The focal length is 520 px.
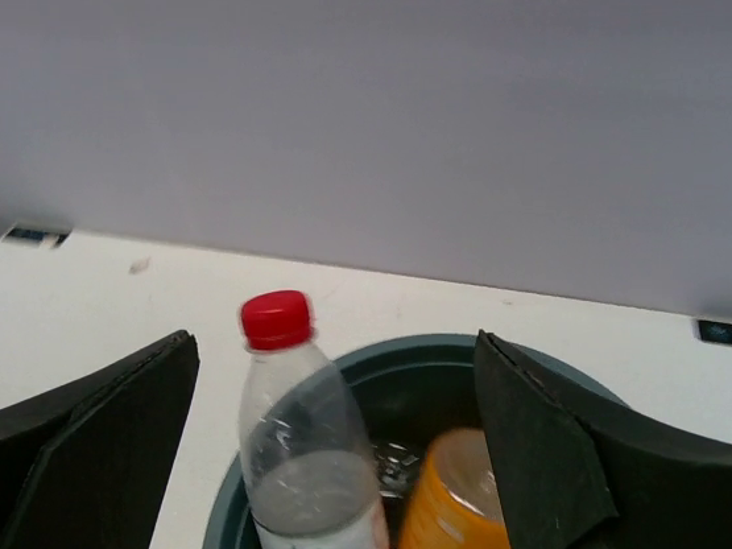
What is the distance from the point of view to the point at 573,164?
50.7 centimetres

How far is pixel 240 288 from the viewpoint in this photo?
682 mm

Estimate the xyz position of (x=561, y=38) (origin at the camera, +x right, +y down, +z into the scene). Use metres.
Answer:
(0.161, -0.195, 0.432)

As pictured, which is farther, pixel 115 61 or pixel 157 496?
pixel 115 61

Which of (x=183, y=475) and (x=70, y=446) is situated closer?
(x=70, y=446)

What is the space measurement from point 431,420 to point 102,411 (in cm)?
28.2

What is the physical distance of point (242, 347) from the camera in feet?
2.013

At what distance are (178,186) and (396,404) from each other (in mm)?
469

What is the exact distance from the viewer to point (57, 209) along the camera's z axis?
77.7 cm

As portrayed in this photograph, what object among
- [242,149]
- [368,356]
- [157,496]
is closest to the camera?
[157,496]

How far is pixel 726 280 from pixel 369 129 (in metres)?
0.411

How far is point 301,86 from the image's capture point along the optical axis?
52.5cm

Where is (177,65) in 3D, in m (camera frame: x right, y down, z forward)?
(-0.200, -0.221, 0.545)

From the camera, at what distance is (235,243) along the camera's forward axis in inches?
28.46

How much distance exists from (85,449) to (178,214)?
0.667 metres

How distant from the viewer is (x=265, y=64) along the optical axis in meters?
0.517

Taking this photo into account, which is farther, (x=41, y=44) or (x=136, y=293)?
(x=136, y=293)

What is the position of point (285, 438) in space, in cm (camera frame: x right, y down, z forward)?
(-3.6, 7.4, 23.0)

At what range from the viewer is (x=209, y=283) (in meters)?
0.695

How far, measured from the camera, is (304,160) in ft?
1.934

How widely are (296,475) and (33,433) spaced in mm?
166

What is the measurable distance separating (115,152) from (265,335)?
0.545 m

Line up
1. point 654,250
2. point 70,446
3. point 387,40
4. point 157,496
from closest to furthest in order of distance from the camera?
point 70,446
point 157,496
point 387,40
point 654,250
